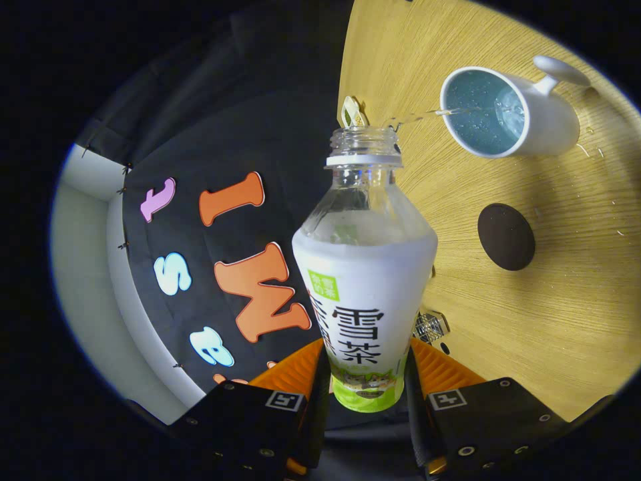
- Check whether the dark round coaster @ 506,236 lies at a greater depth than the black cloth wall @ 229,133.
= no
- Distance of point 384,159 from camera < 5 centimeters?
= no
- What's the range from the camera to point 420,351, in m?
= 0.104
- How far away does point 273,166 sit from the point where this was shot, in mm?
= 809
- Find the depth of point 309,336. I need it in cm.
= 74.7
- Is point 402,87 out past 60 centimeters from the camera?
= no
